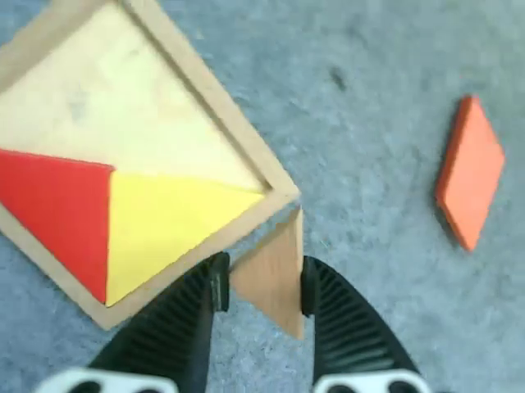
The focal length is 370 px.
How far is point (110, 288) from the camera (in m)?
0.18
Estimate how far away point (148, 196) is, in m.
0.17
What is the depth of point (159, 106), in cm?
16.4
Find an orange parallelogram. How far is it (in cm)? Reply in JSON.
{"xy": [469, 173], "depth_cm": 17.7}
